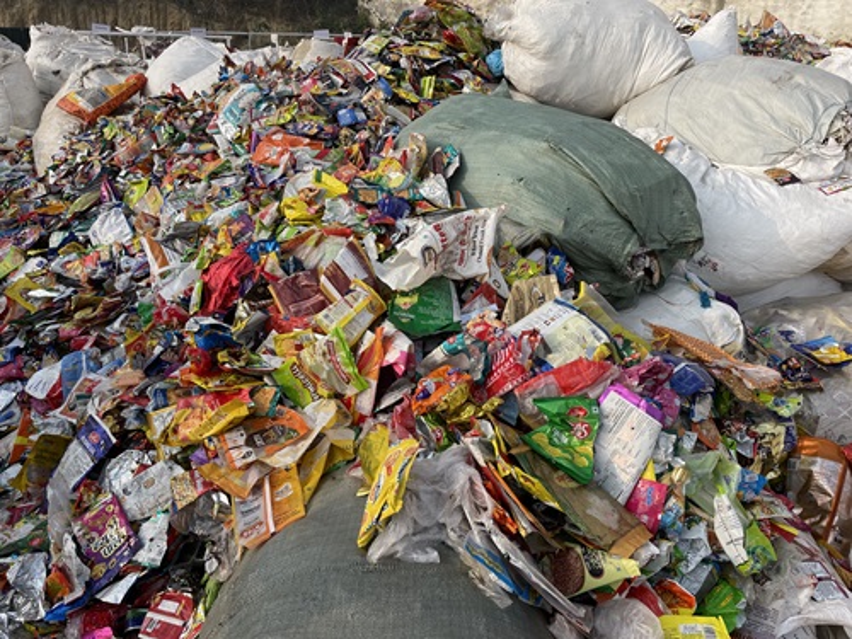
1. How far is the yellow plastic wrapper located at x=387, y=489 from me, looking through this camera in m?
1.71 m
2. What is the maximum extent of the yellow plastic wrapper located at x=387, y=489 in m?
0.23 m
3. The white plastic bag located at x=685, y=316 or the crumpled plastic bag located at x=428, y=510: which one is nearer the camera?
the crumpled plastic bag
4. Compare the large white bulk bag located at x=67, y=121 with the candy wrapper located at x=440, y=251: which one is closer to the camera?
the candy wrapper
